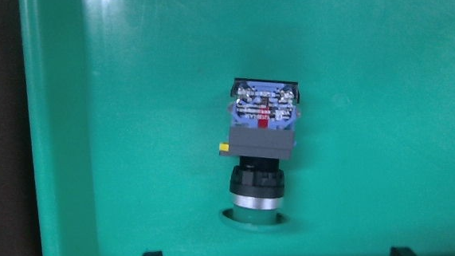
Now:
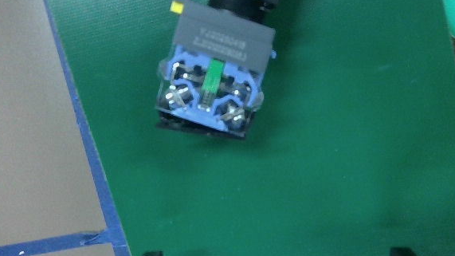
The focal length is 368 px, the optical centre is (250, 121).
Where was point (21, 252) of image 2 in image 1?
out of view
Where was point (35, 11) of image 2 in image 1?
out of view
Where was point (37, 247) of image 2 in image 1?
out of view
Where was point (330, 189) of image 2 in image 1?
out of view
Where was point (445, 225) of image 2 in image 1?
out of view
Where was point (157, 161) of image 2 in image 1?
out of view
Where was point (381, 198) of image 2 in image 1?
out of view
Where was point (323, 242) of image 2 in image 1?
out of view
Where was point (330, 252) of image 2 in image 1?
out of view
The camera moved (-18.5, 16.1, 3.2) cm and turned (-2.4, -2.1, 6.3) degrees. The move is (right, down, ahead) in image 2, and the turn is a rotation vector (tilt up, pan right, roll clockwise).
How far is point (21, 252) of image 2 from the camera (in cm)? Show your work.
Match in image 1: out of view, so can't triangulate
Depth by eye: about 24.5 cm
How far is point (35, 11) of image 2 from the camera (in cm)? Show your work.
Match in image 1: out of view, so can't triangulate
Depth by eye: about 22.1 cm
